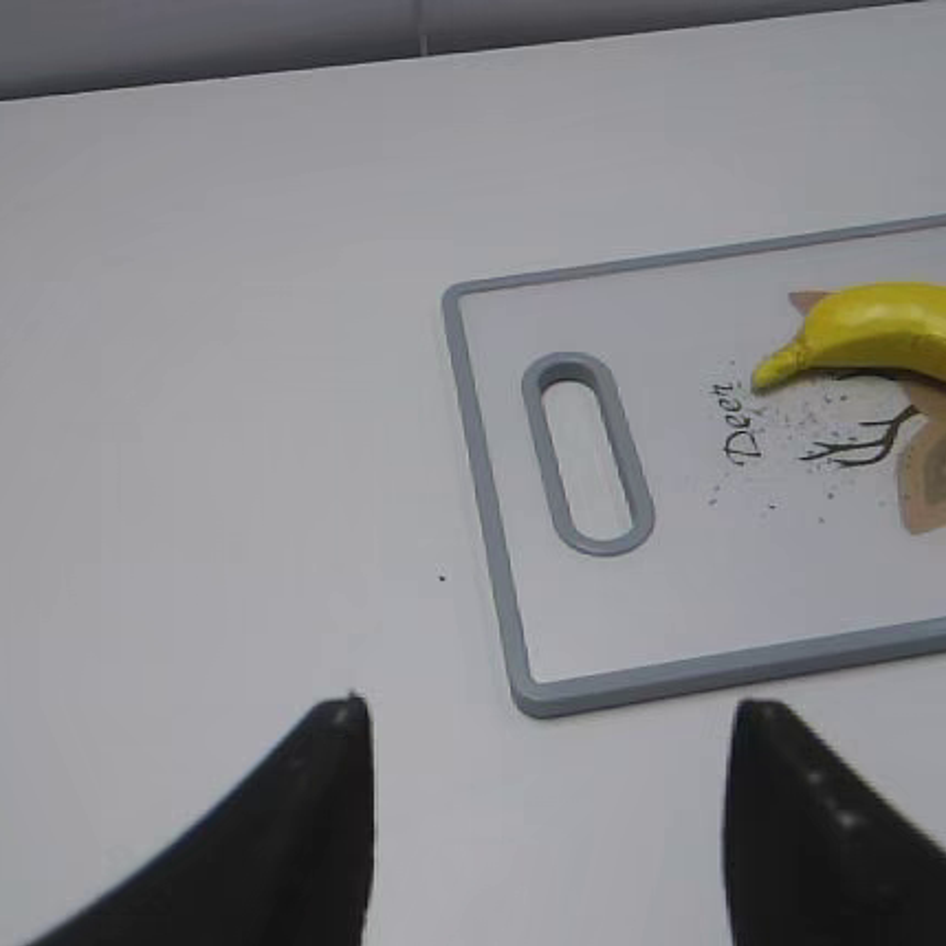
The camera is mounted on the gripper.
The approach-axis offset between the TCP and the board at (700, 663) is 23.2 cm.
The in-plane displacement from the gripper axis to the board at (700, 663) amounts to 5.6 cm right and 11.5 cm down.
